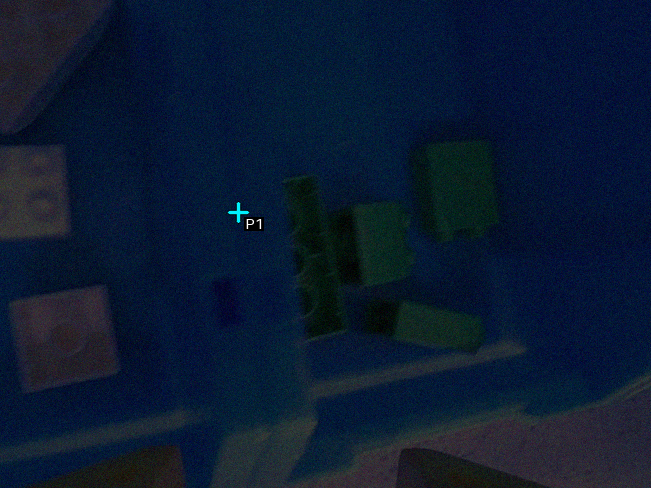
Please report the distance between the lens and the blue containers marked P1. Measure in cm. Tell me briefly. Maybe 12.9 centimeters.
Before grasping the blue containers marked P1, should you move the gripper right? no
